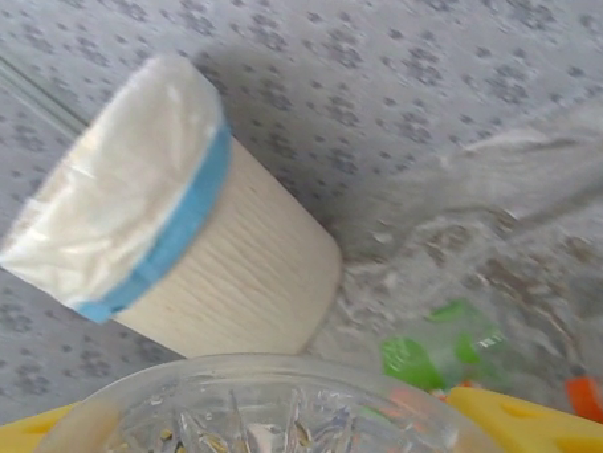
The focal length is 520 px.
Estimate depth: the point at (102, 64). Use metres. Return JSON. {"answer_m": 0.689}
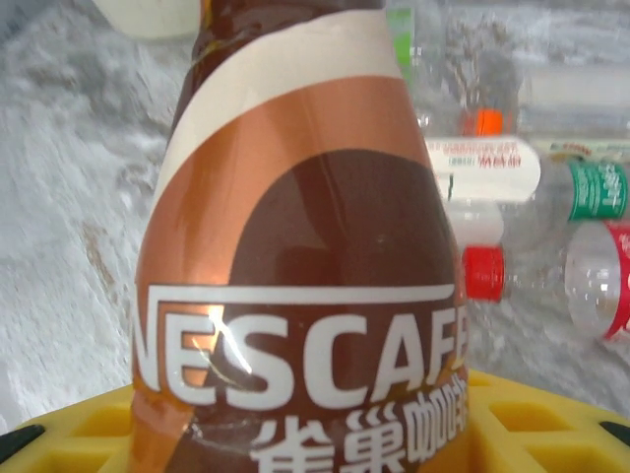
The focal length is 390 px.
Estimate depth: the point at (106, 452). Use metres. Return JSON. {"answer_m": 0.058}
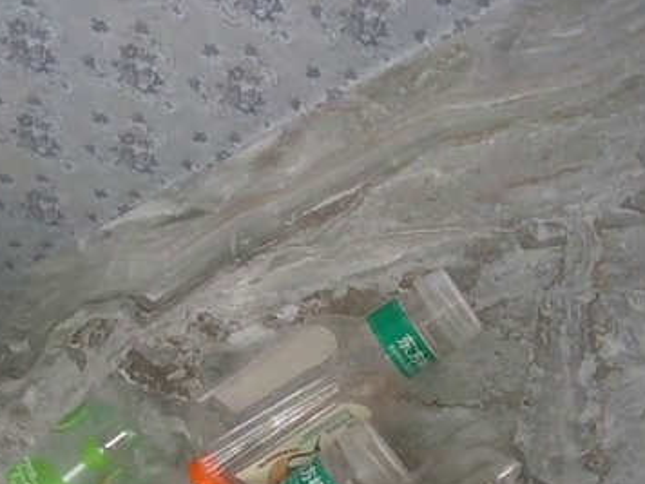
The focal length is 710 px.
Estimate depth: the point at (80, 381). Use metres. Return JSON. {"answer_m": 0.538}
